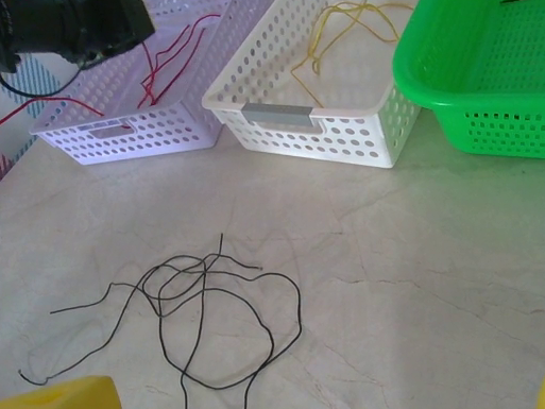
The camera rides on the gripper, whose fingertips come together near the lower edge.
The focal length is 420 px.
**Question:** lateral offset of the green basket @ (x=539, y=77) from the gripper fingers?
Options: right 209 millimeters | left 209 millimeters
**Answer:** right 209 millimeters

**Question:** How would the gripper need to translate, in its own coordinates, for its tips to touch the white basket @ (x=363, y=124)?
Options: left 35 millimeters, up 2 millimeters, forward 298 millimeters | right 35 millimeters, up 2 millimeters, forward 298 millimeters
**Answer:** right 35 millimeters, up 2 millimeters, forward 298 millimeters

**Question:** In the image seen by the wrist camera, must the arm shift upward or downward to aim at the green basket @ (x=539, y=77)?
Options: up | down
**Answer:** up

